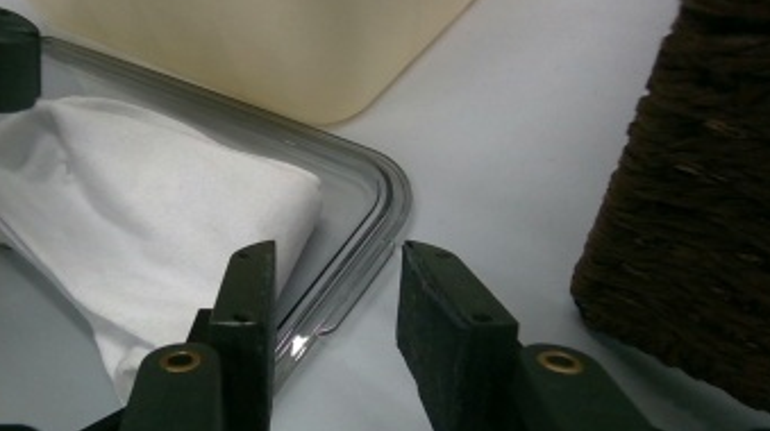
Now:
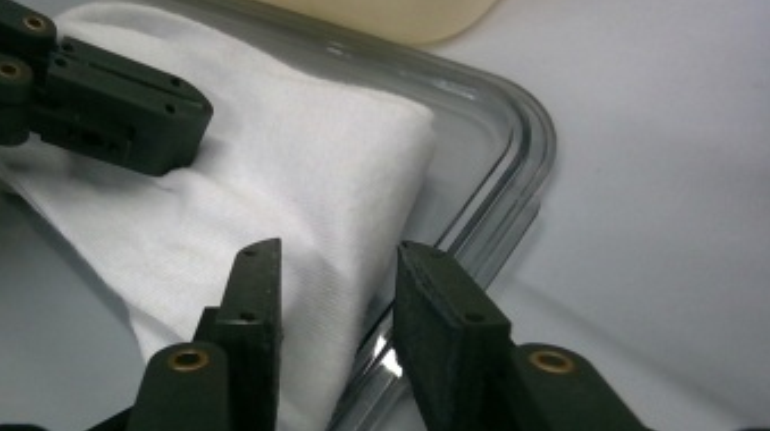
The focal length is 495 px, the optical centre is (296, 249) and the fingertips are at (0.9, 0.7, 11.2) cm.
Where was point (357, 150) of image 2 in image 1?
[263, 201]
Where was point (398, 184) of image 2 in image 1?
[292, 227]
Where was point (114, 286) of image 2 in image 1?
[83, 302]
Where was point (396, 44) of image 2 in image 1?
[300, 123]
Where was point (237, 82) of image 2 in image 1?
[163, 150]
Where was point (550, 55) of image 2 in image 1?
[414, 132]
